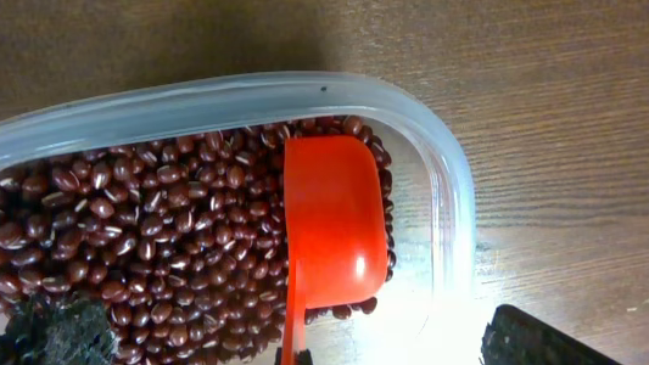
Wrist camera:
### How far apart are the spot at pixel <44, 260> and the spot at pixel <112, 240> in real space, point to point, in mm?
approx 20 millimeters

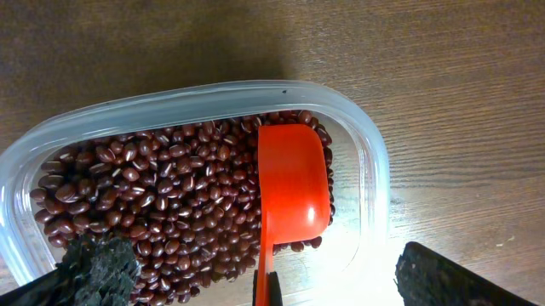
### How far apart are the spot at pixel <253, 132> and the spot at pixel <34, 227> in real space, point to point, in mm?
approx 102 millimeters

